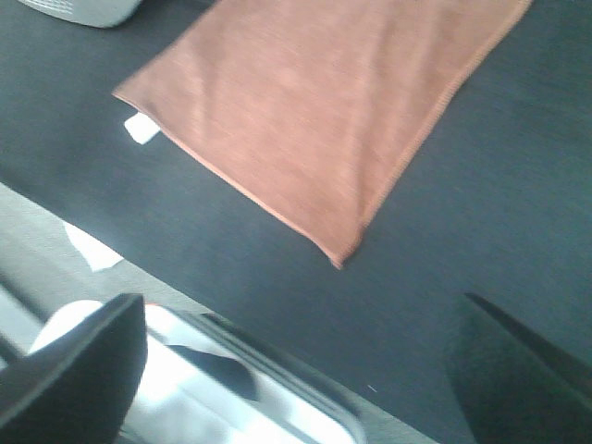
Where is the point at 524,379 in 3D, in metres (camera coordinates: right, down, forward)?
(0.040, 0.030, 0.082)

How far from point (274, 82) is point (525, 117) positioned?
0.245 m

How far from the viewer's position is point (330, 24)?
1.609ft

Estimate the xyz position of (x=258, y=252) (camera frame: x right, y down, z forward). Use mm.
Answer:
(-36, 45, 443)

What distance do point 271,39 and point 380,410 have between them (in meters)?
0.380

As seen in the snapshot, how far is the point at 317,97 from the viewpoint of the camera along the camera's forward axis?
18.56 inches

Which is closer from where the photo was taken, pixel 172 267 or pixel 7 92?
pixel 172 267

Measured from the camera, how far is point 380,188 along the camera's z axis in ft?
1.419

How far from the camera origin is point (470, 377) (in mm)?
99

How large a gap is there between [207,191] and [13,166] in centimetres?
24.2

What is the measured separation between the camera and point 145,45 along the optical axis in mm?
539

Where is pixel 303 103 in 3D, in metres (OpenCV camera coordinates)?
(0.008, -0.105, 0.473)

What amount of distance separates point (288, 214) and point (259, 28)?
0.215 meters

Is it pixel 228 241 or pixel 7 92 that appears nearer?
pixel 228 241

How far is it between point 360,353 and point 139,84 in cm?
37.3

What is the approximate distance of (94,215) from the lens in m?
0.494

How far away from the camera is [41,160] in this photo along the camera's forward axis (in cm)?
52.8

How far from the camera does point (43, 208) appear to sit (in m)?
0.517

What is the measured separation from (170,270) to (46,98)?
0.888ft

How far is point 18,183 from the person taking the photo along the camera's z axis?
20.81 inches
